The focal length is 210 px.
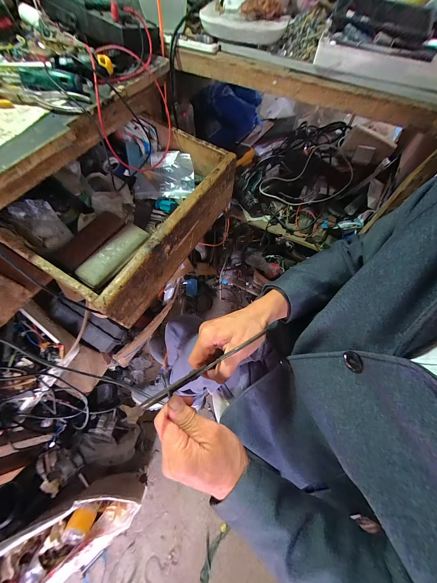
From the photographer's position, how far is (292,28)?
40.9 centimetres

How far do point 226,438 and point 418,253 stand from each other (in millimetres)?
257

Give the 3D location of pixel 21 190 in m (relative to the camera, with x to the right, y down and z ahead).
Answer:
(-0.325, -0.166, 0.355)

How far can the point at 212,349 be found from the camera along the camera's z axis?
0.297 m

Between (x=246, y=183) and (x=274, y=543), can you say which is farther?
(x=246, y=183)

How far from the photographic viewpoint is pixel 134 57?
1.273 ft

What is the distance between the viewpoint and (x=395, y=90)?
356 millimetres

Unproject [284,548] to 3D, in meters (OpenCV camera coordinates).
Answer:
(0.063, 0.246, 0.206)

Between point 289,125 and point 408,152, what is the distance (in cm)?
39.6

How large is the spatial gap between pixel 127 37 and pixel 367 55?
412mm

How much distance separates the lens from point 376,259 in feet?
0.759

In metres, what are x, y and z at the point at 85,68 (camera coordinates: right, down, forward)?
(-0.220, -0.369, 0.355)

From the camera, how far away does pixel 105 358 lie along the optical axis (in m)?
0.765

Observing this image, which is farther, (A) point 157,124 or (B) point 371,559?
(A) point 157,124

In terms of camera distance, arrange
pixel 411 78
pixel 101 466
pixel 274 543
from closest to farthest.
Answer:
1. pixel 274 543
2. pixel 411 78
3. pixel 101 466

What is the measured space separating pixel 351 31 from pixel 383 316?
0.496m

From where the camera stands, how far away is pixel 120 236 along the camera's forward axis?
0.427 m

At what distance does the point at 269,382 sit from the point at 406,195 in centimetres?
46.8

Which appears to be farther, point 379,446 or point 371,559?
point 371,559

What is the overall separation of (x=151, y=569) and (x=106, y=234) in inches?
40.72

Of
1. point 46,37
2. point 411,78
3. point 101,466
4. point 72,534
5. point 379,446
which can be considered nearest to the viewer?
point 379,446

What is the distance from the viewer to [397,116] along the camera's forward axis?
0.362m

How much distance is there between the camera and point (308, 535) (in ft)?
0.714
